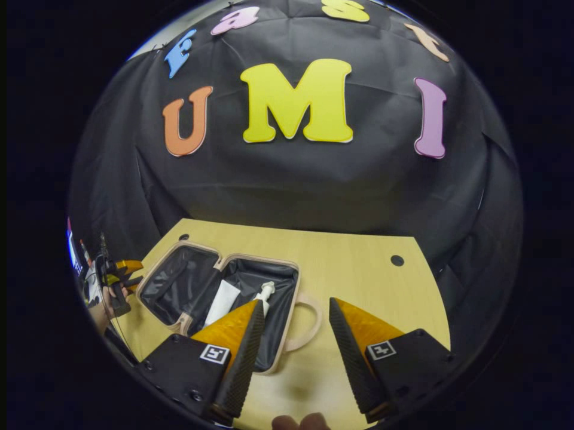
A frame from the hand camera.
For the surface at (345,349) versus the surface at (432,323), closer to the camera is the surface at (345,349).
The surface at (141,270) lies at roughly 0.526 m from the camera.
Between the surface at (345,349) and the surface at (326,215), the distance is 0.661 m.
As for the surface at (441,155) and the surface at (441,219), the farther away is the surface at (441,219).
